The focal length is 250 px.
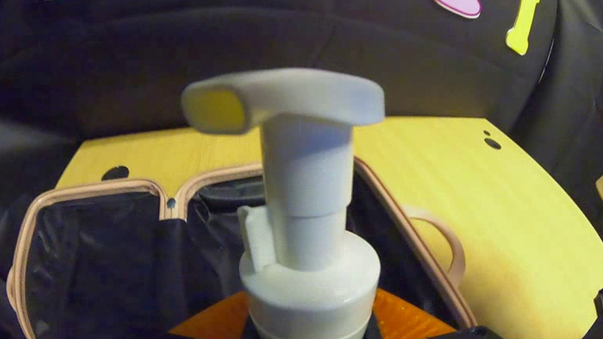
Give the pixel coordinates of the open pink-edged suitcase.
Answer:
(94, 252)

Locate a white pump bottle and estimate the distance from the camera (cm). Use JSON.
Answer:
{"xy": [305, 252], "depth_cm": 6.8}

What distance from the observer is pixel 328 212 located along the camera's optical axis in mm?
65

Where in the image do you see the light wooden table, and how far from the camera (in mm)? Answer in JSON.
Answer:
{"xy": [500, 228], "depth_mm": 336}

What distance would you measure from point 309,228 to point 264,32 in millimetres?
320

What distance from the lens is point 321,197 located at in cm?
6.3

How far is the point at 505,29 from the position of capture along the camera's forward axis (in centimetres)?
35.0

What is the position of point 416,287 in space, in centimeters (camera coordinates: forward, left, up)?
(19.2, -10.4, -12.4)

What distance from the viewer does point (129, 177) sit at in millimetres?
353

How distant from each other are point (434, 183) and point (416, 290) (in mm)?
286

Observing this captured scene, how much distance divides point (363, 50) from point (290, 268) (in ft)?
1.269

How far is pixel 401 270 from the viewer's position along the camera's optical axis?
216mm

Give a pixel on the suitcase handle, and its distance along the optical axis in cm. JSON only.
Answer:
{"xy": [445, 244], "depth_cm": 29.0}

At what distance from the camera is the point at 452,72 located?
43.9 centimetres

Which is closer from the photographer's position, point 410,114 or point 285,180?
point 285,180

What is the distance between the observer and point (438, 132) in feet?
1.843

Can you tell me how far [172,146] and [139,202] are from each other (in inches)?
8.22

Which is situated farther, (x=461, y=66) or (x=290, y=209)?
(x=461, y=66)

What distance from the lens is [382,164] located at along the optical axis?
447mm

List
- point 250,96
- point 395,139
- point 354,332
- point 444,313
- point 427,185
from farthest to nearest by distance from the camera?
point 395,139 > point 427,185 > point 444,313 > point 354,332 > point 250,96

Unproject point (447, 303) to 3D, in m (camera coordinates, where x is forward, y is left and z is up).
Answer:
(0.155, -0.119, -0.127)
